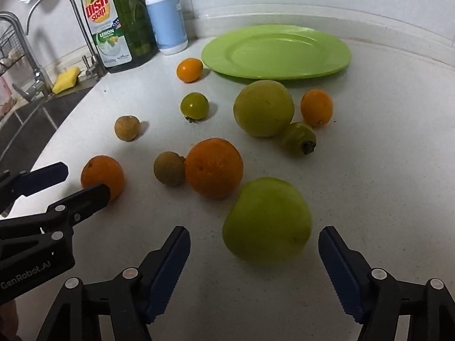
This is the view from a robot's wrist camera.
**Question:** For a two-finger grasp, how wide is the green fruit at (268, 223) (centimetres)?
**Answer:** 4.1 centimetres.

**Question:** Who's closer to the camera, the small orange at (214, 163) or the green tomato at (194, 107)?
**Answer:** The small orange.

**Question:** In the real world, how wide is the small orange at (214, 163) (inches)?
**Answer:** 1.6 inches.

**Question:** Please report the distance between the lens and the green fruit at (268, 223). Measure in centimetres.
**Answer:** 10.1 centimetres.

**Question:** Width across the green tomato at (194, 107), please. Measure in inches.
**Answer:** 1.1 inches.

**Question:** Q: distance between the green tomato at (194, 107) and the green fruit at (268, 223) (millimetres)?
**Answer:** 148 millimetres.

